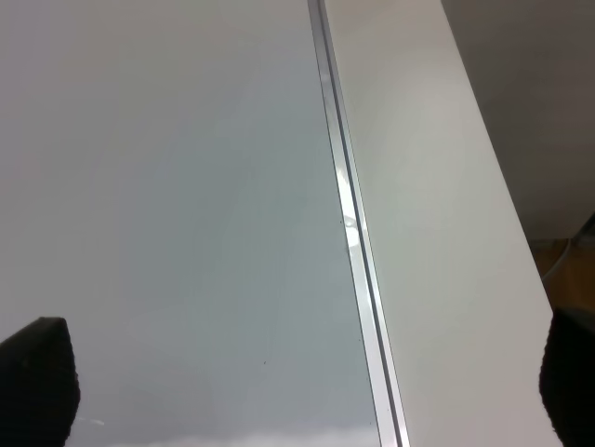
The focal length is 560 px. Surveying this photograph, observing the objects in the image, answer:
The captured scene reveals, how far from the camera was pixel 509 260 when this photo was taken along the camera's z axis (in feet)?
1.56

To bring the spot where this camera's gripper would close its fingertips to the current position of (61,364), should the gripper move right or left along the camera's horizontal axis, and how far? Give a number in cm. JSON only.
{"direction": "left", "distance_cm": 4.9}

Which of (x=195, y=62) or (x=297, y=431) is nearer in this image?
(x=297, y=431)

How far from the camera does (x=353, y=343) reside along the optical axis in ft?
1.36

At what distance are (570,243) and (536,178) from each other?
40.1 centimetres

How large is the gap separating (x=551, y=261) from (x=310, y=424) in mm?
1382

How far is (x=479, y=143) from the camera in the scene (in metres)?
0.56

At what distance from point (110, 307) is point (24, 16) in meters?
0.38

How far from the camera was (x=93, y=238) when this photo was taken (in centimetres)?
44.7

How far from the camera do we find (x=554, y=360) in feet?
0.39

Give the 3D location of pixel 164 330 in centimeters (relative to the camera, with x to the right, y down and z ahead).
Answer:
(-9.7, 7.5, 40.6)

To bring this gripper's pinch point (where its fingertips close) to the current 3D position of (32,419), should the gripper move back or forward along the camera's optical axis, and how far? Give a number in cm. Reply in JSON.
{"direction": "back", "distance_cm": 1.9}

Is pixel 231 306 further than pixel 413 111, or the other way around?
pixel 413 111

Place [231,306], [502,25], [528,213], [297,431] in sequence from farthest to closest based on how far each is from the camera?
[528,213] > [502,25] > [231,306] > [297,431]

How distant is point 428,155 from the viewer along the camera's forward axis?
542 millimetres

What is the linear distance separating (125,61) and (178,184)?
17.7cm

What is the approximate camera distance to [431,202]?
505 mm

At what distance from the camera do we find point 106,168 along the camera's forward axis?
0.49m

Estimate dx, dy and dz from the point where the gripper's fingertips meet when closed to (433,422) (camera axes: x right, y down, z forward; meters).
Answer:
(0.088, 0.103, 0.265)

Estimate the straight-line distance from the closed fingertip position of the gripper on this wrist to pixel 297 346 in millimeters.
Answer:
294

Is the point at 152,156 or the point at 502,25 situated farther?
the point at 502,25

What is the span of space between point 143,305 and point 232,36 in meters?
0.34

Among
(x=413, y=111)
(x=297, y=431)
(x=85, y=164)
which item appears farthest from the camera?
(x=413, y=111)

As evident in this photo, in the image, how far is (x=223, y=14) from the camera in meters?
0.65

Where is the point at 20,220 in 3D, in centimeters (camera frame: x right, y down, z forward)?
(-21.9, -0.3, 45.0)

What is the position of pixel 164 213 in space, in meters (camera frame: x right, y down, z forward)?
(-0.112, -0.009, 0.470)

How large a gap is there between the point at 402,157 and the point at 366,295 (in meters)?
0.16
